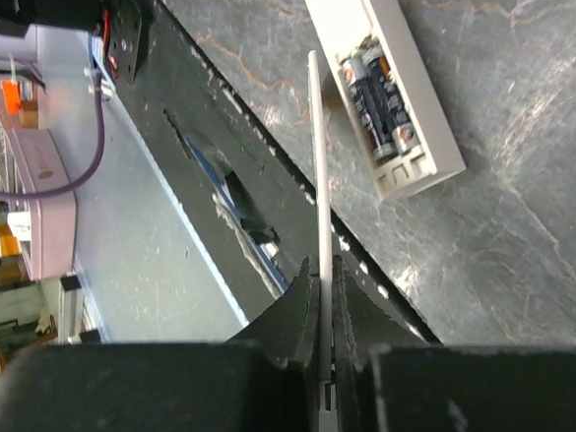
Between the spot at column 213, row 53 and the spot at column 543, row 94, the object deeper in the scene is the spot at column 213, row 53.
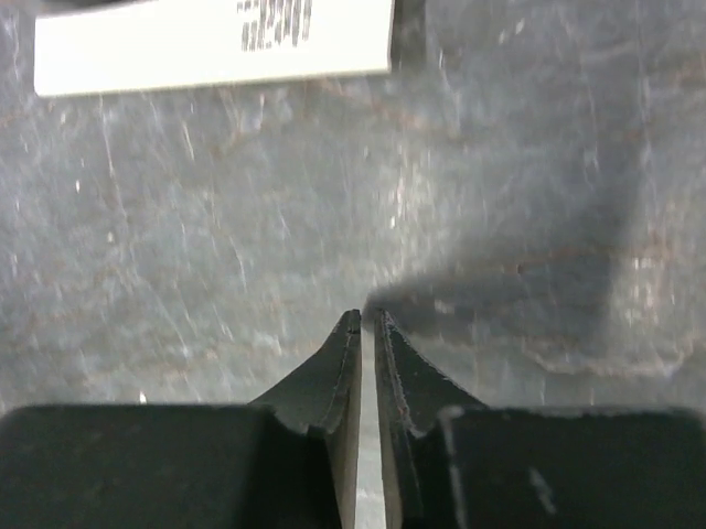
Between the spot at column 33, row 191 and the spot at column 685, row 281, the object deeper in the scene is the spot at column 33, row 191.
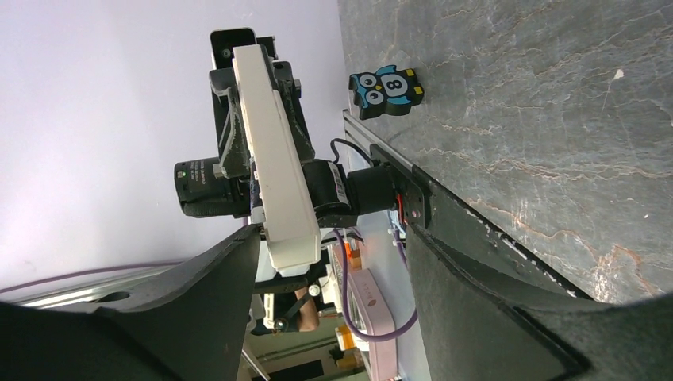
Between the spot at column 632, row 57 and the spot at column 403, row 347, the object deeper in the scene is the spot at column 403, row 347.
